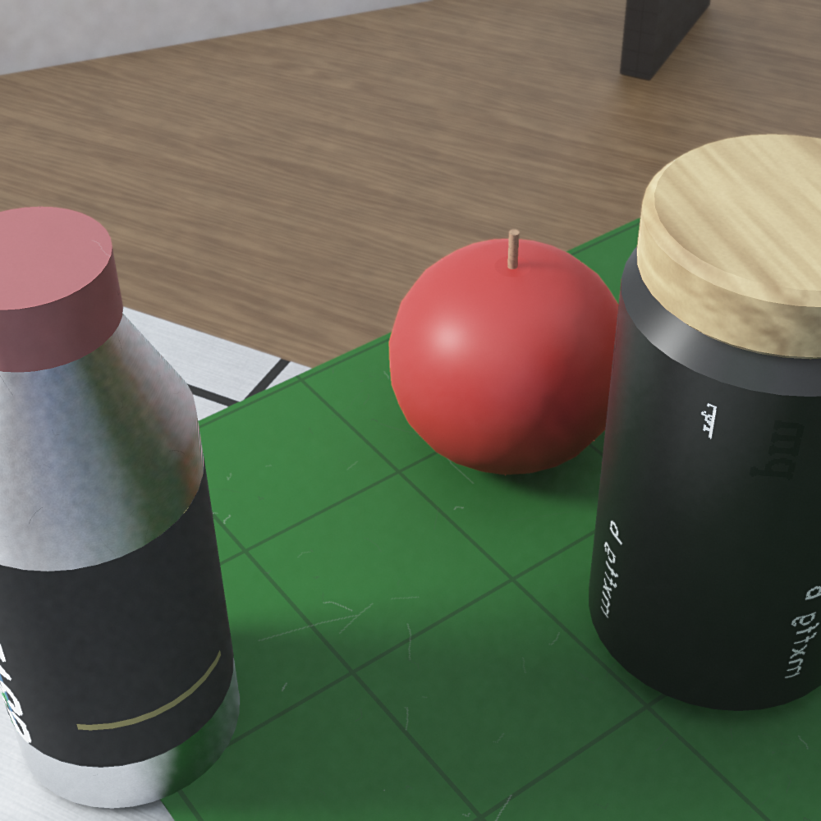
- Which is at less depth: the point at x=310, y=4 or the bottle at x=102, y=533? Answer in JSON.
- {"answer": "bottle at x=102, y=533"}
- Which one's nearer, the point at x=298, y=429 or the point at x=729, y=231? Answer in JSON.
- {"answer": "point at x=729, y=231"}
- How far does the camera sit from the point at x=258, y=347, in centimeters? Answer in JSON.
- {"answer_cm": 193.7}
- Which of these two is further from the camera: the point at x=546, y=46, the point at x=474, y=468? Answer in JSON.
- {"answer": "point at x=546, y=46"}
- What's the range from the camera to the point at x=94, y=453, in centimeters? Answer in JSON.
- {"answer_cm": 24.3}
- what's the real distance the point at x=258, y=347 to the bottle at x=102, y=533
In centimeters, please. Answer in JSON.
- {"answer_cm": 169.8}
